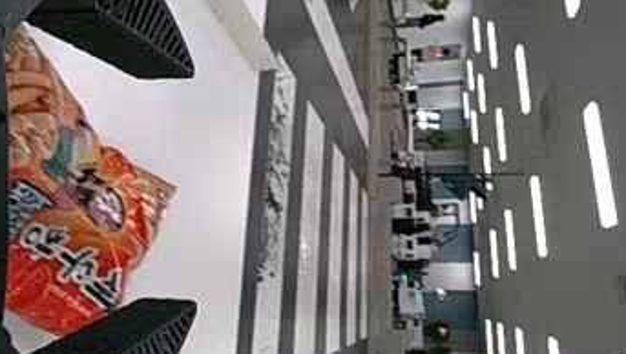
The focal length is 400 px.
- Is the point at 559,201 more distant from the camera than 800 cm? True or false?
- false
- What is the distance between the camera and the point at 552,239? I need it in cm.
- Somewhere near 531.6 cm.
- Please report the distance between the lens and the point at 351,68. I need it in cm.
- About 559.0 cm from the camera.
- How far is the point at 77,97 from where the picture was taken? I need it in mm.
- Depth: 372 mm.
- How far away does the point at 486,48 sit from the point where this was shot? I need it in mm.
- The depth is 9846 mm.
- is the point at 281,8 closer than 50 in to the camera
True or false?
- false
